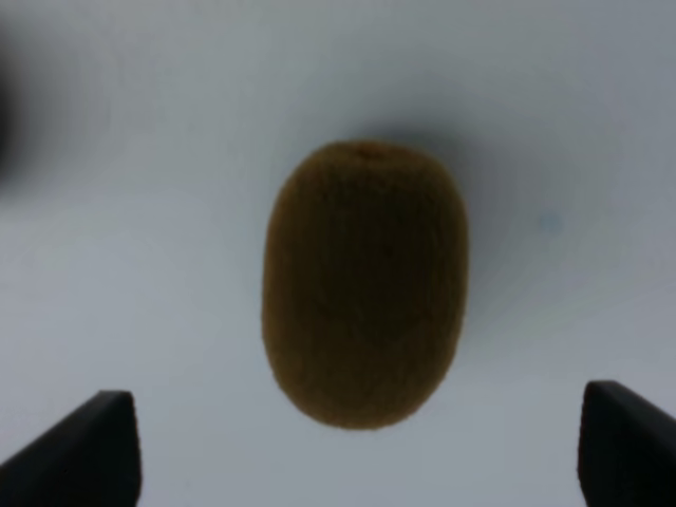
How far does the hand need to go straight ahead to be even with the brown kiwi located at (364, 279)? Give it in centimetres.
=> 3.8 centimetres along the approach axis.
